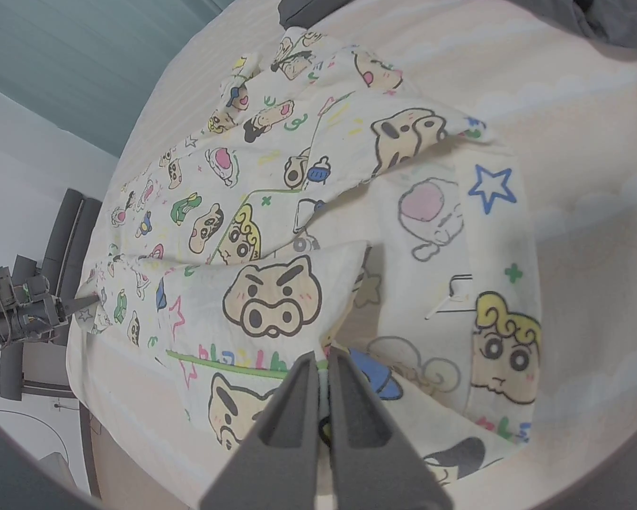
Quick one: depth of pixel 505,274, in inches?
roughly 3.7 in
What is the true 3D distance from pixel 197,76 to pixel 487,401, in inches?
roughly 27.6 in
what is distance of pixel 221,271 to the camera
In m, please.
roughly 0.135 m
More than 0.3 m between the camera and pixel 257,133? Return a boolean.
false
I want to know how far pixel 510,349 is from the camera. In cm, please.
roughly 8.6 cm
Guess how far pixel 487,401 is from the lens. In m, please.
roughly 0.083 m
